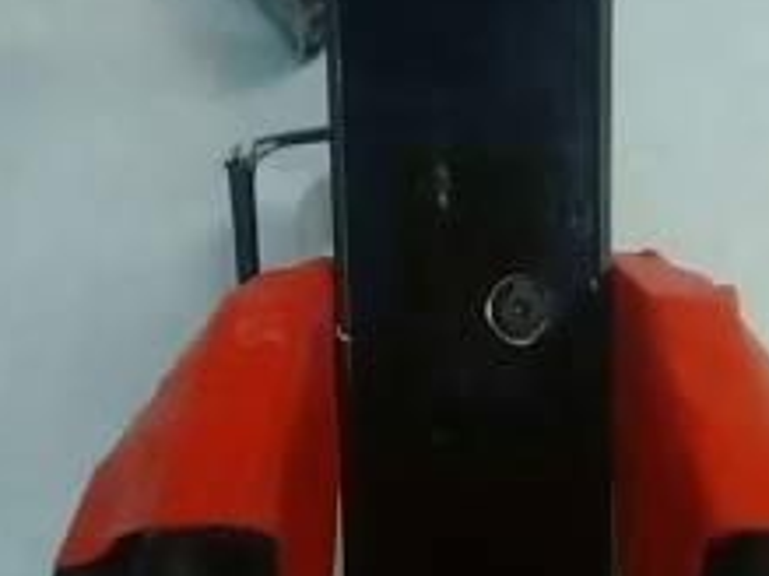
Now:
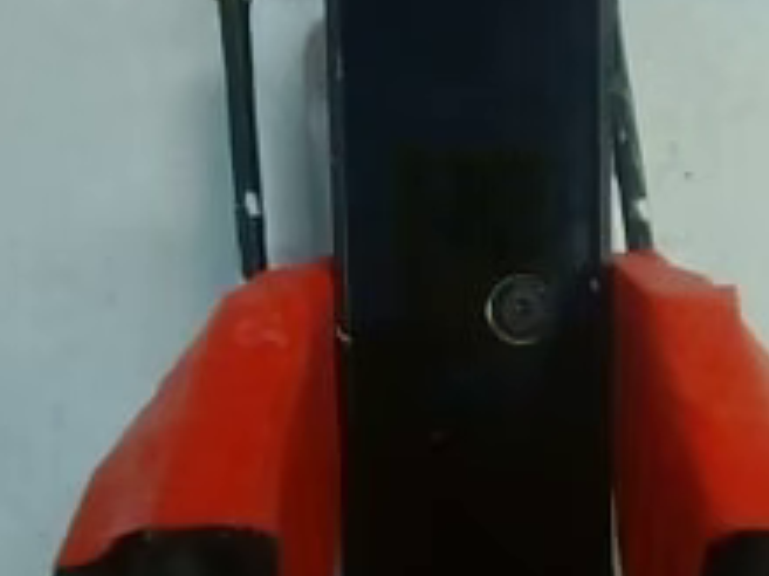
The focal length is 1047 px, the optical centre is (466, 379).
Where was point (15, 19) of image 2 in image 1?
[50, 183]
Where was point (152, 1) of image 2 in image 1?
[168, 167]
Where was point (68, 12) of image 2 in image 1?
[96, 177]
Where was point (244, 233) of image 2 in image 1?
hidden
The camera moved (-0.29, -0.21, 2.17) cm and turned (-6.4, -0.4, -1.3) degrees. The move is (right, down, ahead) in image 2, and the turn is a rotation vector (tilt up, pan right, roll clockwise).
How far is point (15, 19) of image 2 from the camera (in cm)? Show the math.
Same point in image 1: (50, 183)
Lens distortion: small
With the camera's turn undone = (50, 183) rotated by (6.4, 0.4, 1.3) degrees = (53, 50)
Shift in x = 53 − 15 = 38 px
Pixels from centre = 53 − 466 = -413 px
Depth = (focal length × move right − pixels from centre × move ahead) ÷ shift = (1047 × (-0.29) − (-413) × 2.17) ÷ 38 = (-303.63 − (-896.21)) ÷ 38 = 592.58 ÷ 38 = 15.6 cm
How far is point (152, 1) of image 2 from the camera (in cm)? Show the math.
Same point in image 1: (168, 167)
Lens distortion: small
With the camera's turn undone = (168, 167) rotated by (6.4, 0.4, 1.3) degrees = (173, 36)
Shift in y = 36 − 1 = 35 px
Pixels from centre = 36 − 379 = -343 px
Depth = (focal length × move down − pixels from centre × move ahead) ÷ shift = (1047 × (-0.21) − (-343) × 2.17) ÷ 35 = (-219.87 − (-744.31)) ÷ 35 = 524.44 ÷ 35 = 15.0 cm
